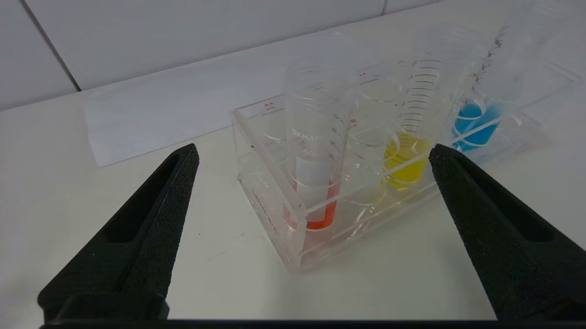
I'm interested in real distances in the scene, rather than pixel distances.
how far apart pixel (511, 19) and pixel (271, 264)
about 8.3 in
How far do you reckon pixel (429, 250) is from pixel (392, 218)?
about 1.3 in
Can you tell me whether pixel (416, 260) or pixel (282, 76) is closer to the camera?
pixel (416, 260)
Report the point-to-point distance between pixel (45, 126) and pixel (416, 260).
about 12.9 in
From where the camera stands, is pixel (392, 218) or pixel (45, 126) closer?
pixel (392, 218)
Checking: how far is pixel (429, 250) from my camera right now?
about 8.0 in
What distance separates pixel (271, 264) from the camera?
about 7.6 in
